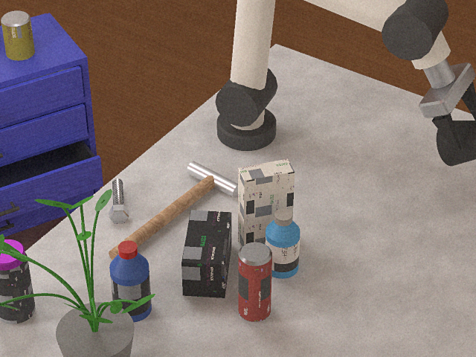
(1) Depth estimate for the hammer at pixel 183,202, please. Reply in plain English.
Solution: The depth is 2.03 m.
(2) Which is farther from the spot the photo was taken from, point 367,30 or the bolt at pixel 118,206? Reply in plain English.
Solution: It would be point 367,30.
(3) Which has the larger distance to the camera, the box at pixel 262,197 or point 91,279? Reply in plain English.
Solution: The box at pixel 262,197 is further.
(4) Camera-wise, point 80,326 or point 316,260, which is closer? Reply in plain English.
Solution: Looks like point 80,326.
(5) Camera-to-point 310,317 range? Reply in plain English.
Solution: Somewhere near 1.84 m.
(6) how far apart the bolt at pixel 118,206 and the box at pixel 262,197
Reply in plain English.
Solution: roughly 0.28 m
